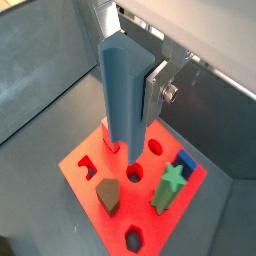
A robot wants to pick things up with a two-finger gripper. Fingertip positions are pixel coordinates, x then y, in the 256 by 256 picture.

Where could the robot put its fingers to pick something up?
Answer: [[91, 201], [125, 194]]

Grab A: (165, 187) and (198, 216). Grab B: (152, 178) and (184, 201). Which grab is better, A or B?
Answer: B

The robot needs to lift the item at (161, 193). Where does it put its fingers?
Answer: [[154, 172], [182, 203]]

